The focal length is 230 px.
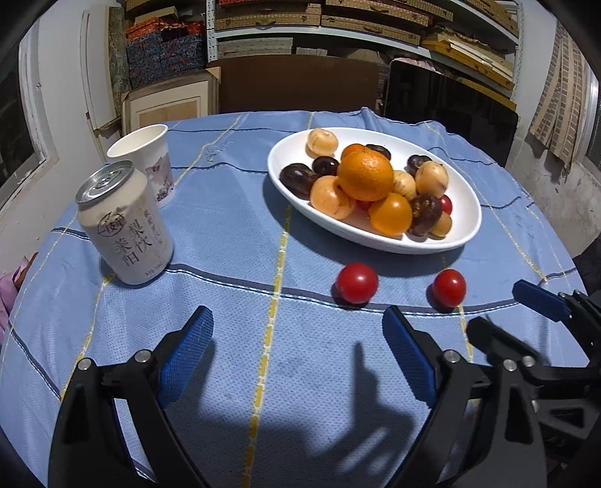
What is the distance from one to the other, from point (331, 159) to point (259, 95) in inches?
40.84

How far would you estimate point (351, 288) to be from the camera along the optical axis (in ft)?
0.484

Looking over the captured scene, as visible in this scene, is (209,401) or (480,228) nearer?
(209,401)

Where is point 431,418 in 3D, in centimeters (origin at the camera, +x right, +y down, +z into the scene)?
(3.7, 4.7, 4.2)

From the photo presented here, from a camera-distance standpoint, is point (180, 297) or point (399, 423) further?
point (180, 297)

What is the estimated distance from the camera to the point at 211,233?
20.5cm

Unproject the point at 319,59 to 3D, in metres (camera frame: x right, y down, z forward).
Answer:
(0.110, -0.929, 0.862)

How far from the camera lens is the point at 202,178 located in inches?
10.55

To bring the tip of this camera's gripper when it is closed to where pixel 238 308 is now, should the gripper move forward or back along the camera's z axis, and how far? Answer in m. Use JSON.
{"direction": "forward", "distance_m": 0.026}

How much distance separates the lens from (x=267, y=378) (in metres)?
0.125

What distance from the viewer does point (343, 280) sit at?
15.1cm

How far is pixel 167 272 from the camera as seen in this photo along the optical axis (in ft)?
0.572

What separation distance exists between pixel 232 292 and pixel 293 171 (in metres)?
0.126

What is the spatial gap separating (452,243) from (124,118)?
5.166ft

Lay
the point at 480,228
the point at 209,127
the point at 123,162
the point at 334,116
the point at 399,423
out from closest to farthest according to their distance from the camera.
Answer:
1. the point at 399,423
2. the point at 123,162
3. the point at 480,228
4. the point at 209,127
5. the point at 334,116

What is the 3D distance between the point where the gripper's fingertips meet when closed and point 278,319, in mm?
29

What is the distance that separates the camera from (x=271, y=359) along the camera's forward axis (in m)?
0.134

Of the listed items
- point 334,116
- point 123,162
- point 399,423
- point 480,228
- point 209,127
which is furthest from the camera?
point 334,116

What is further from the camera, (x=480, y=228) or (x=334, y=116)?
(x=334, y=116)

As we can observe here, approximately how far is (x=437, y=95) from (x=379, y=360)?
1306mm

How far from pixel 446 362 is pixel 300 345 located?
96 millimetres

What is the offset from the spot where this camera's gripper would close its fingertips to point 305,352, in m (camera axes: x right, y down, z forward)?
(0.006, 0.033, 0.007)

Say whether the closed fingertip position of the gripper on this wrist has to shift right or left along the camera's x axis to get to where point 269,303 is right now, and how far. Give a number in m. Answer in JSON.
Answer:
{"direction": "left", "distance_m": 0.019}

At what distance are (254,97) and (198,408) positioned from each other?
125.6 centimetres

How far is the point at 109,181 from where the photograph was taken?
11.5cm

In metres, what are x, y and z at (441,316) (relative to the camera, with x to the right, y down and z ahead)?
(0.116, 0.056, 0.153)

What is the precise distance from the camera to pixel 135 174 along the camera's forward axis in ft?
0.420
